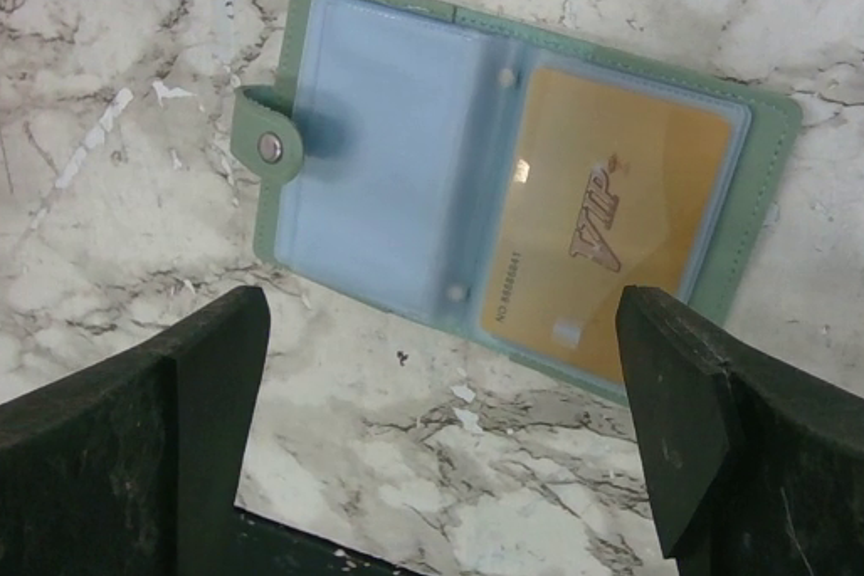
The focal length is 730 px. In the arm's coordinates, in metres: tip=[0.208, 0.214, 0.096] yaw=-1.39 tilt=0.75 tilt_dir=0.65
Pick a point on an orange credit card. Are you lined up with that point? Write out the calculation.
Orange credit card: pixel (617, 163)
Where the gripper would land, going straight down: (549, 222)
Offset right in the image ≈ 0.020 m
Offset up in the image ≈ 0.019 m
Image right, in the arm's axes = (cos(yaw), sin(yaw)) = (cos(-1.39), sin(-1.39)) = (0.180, -0.984)
Image up, in the arm's axes = (-sin(yaw), cos(yaw)) = (0.984, 0.180)
Move = offset right * image right + offset up * image up = 0.020 * (0.180, -0.984) + 0.019 * (0.984, 0.180) = (0.022, -0.016) m
Target = tip + move = (0.208, 0.214) + (0.022, -0.016) = (0.230, 0.198) m
Length of the move = sqrt(0.022^2 + (-0.016)^2) = 0.027 m
Lined up (within 0.02 m)? 0.027 >= 0.02, so no
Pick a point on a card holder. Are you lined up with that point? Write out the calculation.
Card holder: pixel (510, 172)
Where the gripper would land, going straight down: (549, 222)
Offset right in the image ≈ -0.012 m
Offset up in the image ≈ 0.014 m
Image right, in the arm's axes = (cos(yaw), sin(yaw)) = (cos(-1.39), sin(-1.39)) = (0.180, -0.984)
Image up, in the arm's axes = (-sin(yaw), cos(yaw)) = (0.984, 0.180)
Move = offset right * image right + offset up * image up = -0.012 * (0.180, -0.984) + 0.014 * (0.984, 0.180) = (0.012, 0.014) m
Target = tip + move = (0.208, 0.214) + (0.012, 0.014) = (0.220, 0.228) m
Length of the move = sqrt(0.012^2 + 0.014^2) = 0.018 m
Lined up (within 0.02 m)? 0.018 < 0.02, so yes
